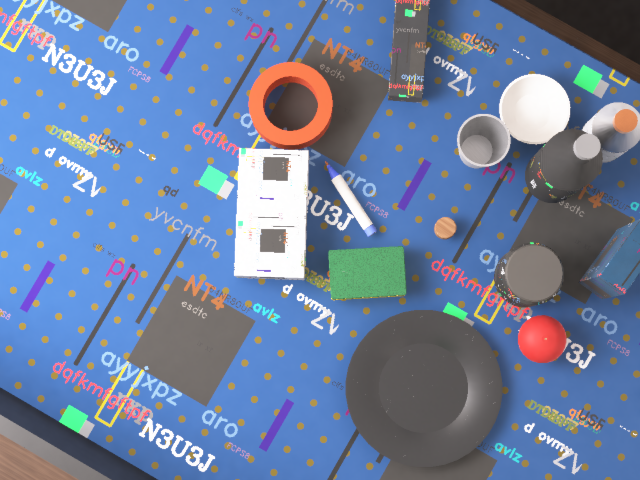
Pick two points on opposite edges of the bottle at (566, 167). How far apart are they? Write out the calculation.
Physical span ≈ 7.2 cm
Endpoints: (544, 145), (584, 186)
Span in pixels = sqrt((584 - 544)^2 + (186 - 145)^2) = 57 px
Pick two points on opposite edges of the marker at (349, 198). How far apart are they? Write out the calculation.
Physical span ≈ 12.0 cm
Endpoints: (325, 161), (372, 233)
Span in pixels = sqrt((372 - 325)^2 + (233 - 161)^2) = 86 px
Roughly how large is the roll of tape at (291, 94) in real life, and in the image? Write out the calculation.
Physical span ≈ 12.0 cm
Endpoints: (291, 62), (291, 149)
Span in pixels = 149 - 62 = 87 px
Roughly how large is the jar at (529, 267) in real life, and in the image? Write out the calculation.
Physical span ≈ 8.4 cm
Endpoints: (529, 243), (529, 306)
Span in pixels = 306 - 243 = 63 px
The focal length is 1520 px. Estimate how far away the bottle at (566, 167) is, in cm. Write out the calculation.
Distance from the camera = focal length * physical span / span in pixels = 1520 * 7.2 / 57 = 192.0 cm
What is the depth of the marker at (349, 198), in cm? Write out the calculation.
Distance from the camera = focal length * physical span / span in pixels = 1520 * 12.0 / 86 = 212.1 cm
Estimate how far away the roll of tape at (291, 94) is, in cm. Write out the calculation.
Distance from the camera = focal length * physical span / span in pixels = 1520 * 12.0 / 87 = 209.7 cm
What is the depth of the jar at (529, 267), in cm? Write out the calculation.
Distance from the camera = focal length * physical span / span in pixels = 1520 * 8.4 / 63 = 202.7 cm
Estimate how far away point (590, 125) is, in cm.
203.5
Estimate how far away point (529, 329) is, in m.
2.05
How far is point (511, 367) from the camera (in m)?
2.10
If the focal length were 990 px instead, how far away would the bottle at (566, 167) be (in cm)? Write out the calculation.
Distance from the camera = focal length * physical span / span in pixels = 990 * 7.2 / 57 = 125.1 cm
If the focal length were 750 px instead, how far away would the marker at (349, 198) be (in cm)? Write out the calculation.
Distance from the camera = focal length * physical span / span in pixels = 750 * 12.0 / 86 = 104.7 cm
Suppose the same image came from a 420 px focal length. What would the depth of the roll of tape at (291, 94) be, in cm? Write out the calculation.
Distance from the camera = focal length * physical span / span in pixels = 420 * 12.0 / 87 = 57.9 cm
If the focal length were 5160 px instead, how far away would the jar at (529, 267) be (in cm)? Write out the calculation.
Distance from the camera = focal length * physical span / span in pixels = 5160 * 8.4 / 63 = 688.0 cm
